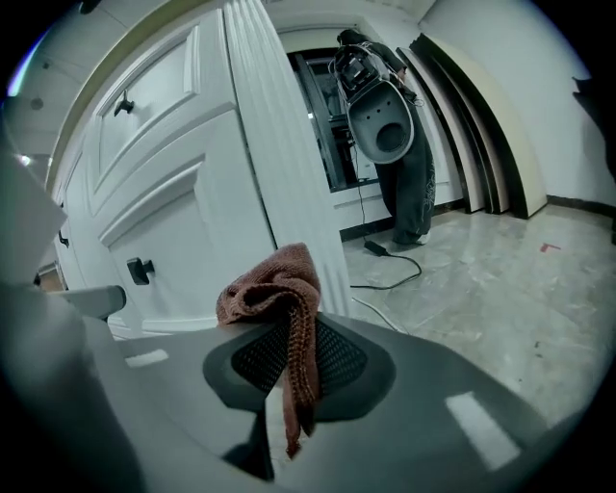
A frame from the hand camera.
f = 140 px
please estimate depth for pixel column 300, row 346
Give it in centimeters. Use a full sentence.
Pixel column 300, row 346 appears at a camera distance of 9.0 cm.
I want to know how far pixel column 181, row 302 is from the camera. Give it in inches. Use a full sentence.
From where the picture was taken, pixel column 181, row 302 is about 4.8 in away.
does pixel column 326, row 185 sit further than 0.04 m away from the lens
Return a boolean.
true
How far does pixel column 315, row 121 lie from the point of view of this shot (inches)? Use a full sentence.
From where the picture was taken, pixel column 315, row 121 is about 45.0 in away.
